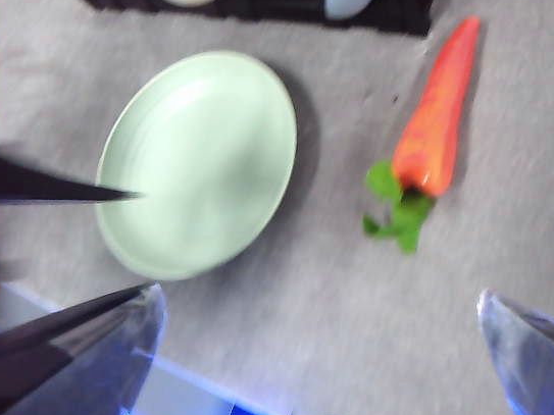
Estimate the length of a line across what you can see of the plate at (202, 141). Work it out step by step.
Physical size ≈ 20.8 cm
Opposite edges: (135, 271), (256, 60)
Size in the image = √((256 − 135)² + (271 − 60)²) = 243 px
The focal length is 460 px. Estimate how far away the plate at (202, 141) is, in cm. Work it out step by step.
Distance from the camera = focal length × physical size ÷ size in the image = 460 × 20.8 ÷ 243 = 39.4 cm
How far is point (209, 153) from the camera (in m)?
0.424
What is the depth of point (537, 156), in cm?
31.8
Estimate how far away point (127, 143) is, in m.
0.458
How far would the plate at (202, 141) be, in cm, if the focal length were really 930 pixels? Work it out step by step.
Distance from the camera = focal length × physical size ÷ size in the image = 930 × 20.8 ÷ 243 = 79.6 cm
